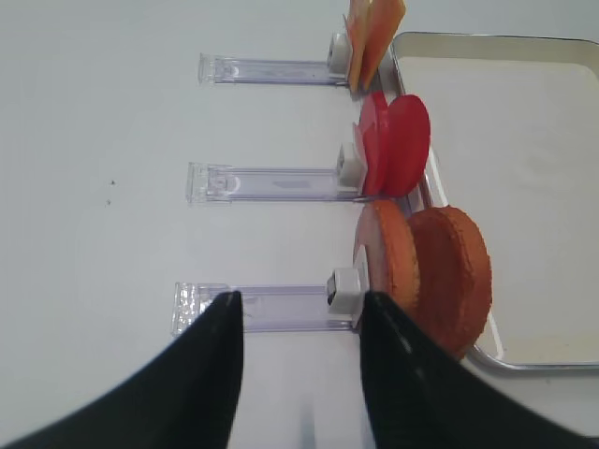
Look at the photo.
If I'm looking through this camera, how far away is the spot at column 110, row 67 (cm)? 46.5 centimetres.
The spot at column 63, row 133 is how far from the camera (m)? 0.409 metres.
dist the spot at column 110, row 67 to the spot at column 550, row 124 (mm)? 445 millimetres.
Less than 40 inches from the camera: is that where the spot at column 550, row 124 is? Yep.
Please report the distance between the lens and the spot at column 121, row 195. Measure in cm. 37.7 centimetres.
